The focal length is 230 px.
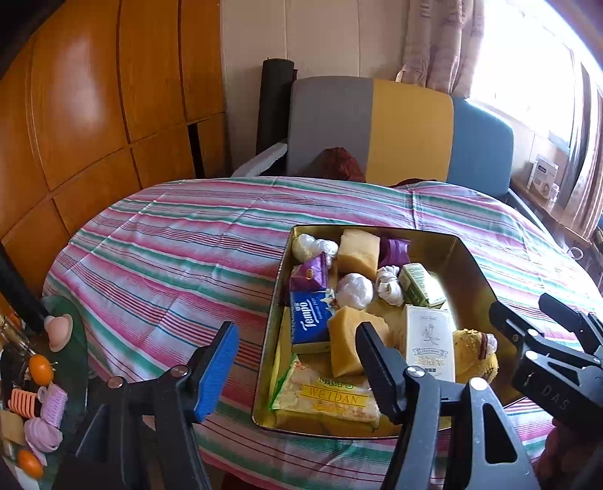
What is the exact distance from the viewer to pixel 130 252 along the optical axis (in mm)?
388

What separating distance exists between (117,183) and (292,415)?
93.0cm

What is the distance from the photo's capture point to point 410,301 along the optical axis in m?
0.264

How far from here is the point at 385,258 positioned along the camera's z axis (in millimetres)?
305

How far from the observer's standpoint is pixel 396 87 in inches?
28.65

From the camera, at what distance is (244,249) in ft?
1.249

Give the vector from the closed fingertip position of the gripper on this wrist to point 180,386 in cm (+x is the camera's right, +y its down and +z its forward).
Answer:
(-4.1, 0.9, -6.4)

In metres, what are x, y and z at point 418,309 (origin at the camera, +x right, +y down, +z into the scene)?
(0.122, 0.046, 0.206)

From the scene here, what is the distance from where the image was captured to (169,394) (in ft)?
0.198

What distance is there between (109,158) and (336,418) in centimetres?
96.6

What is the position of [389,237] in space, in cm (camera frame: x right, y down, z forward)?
(14.1, -4.0, 33.2)

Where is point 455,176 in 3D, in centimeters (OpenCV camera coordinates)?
(71.5, -38.9, 81.0)

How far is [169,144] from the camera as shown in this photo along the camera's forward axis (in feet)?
2.798

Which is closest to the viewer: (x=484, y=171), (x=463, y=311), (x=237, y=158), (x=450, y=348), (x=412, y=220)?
(x=450, y=348)

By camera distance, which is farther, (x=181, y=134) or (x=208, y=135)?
(x=208, y=135)

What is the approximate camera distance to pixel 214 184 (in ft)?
1.991

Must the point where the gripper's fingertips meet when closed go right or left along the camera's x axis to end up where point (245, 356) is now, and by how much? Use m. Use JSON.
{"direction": "left", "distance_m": 0.056}

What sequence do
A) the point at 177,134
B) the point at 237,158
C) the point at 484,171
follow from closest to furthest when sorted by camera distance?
the point at 484,171 → the point at 177,134 → the point at 237,158

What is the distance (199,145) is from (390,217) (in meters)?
1.052

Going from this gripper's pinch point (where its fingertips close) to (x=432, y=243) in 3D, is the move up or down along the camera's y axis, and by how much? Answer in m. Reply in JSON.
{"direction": "up", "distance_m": 0.066}

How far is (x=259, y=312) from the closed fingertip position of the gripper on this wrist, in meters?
0.163

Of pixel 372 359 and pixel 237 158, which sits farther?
pixel 237 158

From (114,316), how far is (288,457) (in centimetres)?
31.0

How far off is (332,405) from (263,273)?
0.215 meters

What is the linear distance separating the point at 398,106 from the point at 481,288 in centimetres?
89.8

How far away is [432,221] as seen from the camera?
0.443m
